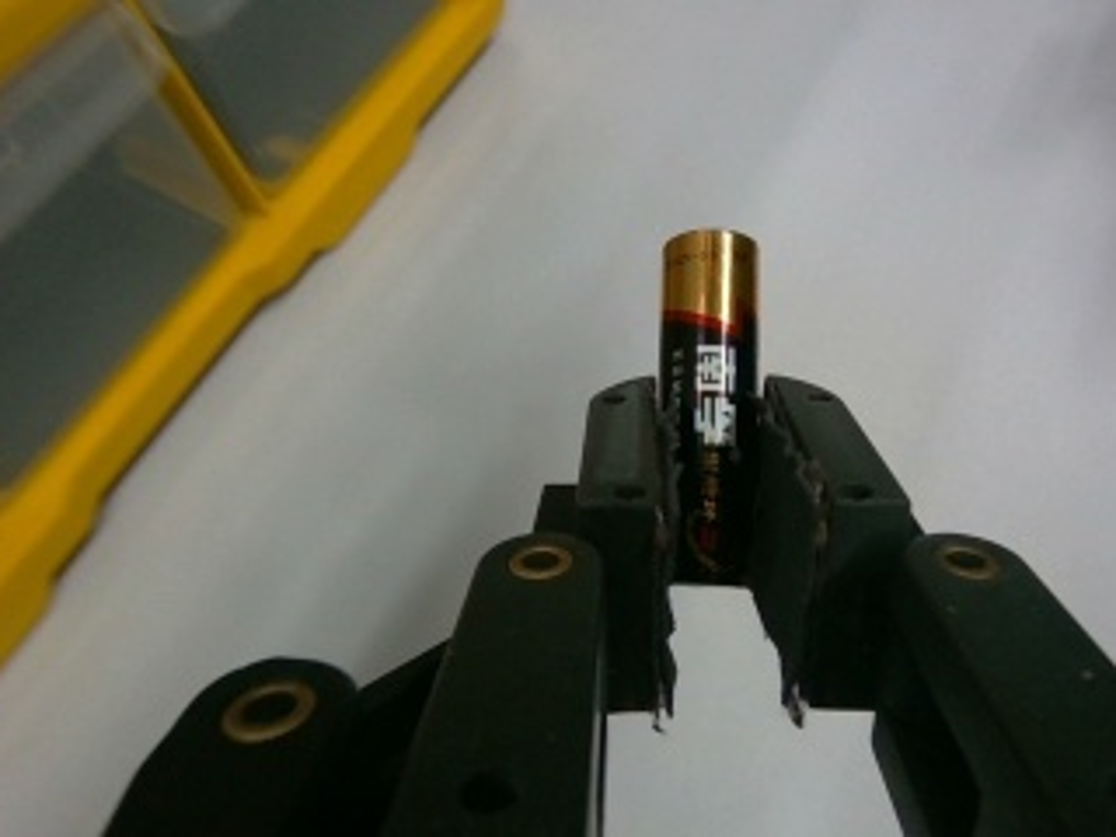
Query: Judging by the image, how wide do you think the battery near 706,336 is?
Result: 1.1cm
